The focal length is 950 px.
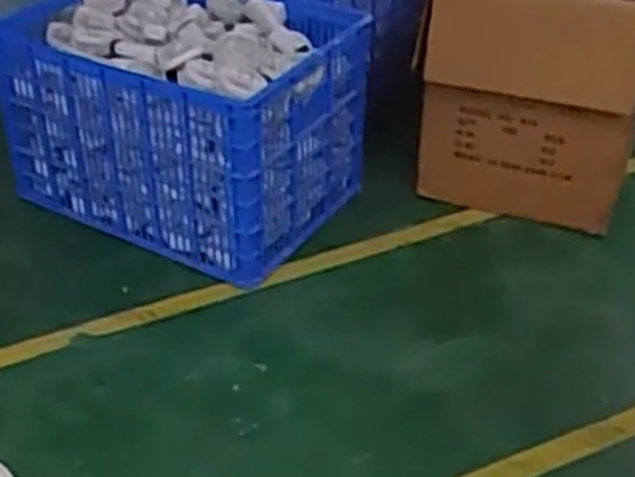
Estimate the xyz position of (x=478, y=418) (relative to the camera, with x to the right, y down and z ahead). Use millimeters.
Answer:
(257, 289, 1548)

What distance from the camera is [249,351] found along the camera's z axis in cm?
164.1

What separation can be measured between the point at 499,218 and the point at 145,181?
735 millimetres

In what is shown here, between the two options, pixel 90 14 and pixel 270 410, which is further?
pixel 90 14

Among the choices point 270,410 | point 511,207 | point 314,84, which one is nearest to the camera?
point 270,410

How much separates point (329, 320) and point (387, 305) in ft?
0.389

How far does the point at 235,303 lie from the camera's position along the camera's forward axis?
1750 mm

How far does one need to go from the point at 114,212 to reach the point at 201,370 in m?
0.455

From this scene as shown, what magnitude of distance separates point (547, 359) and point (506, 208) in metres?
0.456

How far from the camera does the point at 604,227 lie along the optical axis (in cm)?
196.3

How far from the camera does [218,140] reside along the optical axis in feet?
5.426

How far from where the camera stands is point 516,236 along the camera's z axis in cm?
196.1

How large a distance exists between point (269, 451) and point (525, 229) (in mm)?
772

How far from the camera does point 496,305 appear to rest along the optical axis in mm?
1789

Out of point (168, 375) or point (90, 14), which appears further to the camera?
point (90, 14)

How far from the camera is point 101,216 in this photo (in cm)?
192.4

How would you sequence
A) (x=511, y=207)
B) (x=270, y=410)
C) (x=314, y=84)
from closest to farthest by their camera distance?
(x=270, y=410) → (x=314, y=84) → (x=511, y=207)

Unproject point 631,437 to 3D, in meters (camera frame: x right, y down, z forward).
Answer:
(0.483, 0.308, 1.515)

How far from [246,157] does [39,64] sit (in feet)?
1.514

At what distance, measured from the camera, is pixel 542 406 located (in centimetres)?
157.2

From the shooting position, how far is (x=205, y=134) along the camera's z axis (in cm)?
165.7

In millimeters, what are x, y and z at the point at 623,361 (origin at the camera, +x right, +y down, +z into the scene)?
(519, 209, 1665)

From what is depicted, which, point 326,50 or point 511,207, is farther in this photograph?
point 511,207
